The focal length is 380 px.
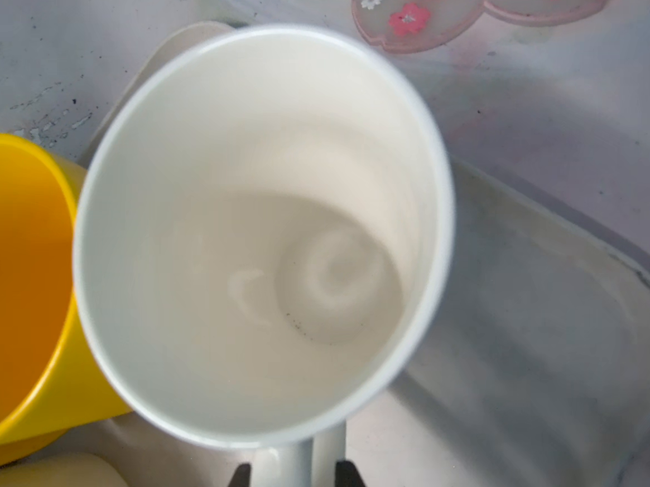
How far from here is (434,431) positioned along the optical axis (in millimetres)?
152

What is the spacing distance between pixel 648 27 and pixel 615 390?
0.463 feet

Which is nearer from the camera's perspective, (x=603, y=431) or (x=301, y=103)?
(x=301, y=103)

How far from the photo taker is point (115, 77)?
0.766 ft

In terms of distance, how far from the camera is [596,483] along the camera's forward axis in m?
0.141

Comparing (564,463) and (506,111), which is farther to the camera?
(506,111)

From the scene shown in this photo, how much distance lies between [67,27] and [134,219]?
246mm

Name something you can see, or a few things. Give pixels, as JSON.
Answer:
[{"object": "cream-white cup", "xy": [261, 229]}]

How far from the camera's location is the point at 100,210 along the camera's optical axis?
0.085m

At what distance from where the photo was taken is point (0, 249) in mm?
118

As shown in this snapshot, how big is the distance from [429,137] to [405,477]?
0.433ft

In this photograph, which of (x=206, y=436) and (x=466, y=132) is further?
(x=466, y=132)

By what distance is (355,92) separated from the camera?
0.086 m

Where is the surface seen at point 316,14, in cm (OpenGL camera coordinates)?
(-0.6, 11.6, -21.2)

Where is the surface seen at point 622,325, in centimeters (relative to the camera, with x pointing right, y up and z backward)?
(10.9, -2.9, -15.0)

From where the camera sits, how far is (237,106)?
96 mm

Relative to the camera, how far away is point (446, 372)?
0.513ft
